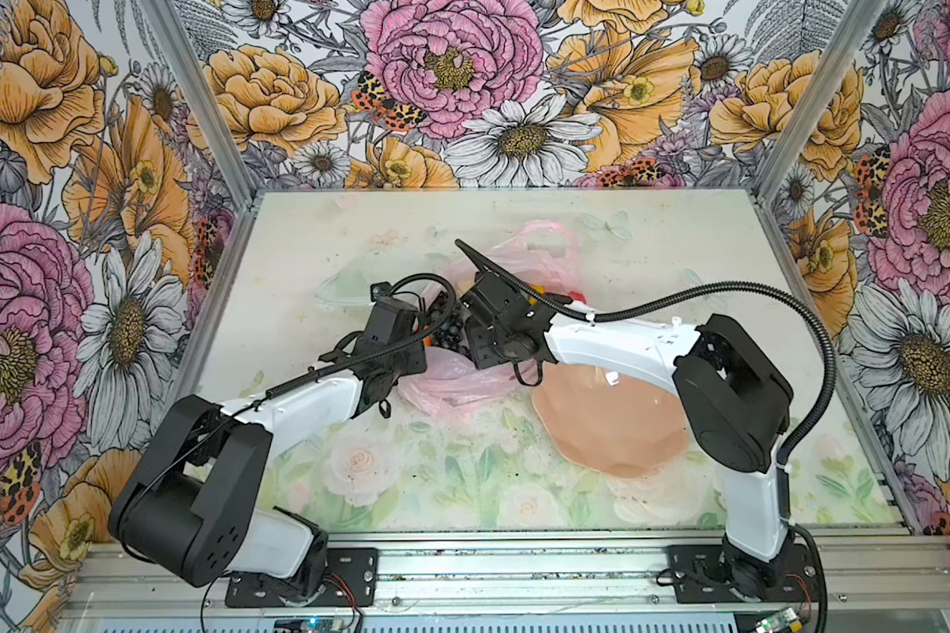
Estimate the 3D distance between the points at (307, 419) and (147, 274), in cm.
54.1
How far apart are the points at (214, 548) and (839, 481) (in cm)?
87.1
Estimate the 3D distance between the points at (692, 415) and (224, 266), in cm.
100.4
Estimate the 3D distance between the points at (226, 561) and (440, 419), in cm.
44.4
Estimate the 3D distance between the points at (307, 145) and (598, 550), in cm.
94.1
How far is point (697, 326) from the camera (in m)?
0.551
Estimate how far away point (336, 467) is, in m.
0.853
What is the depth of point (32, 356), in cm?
68.2
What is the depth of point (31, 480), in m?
0.683
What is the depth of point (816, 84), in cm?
104.8
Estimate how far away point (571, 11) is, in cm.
96.4
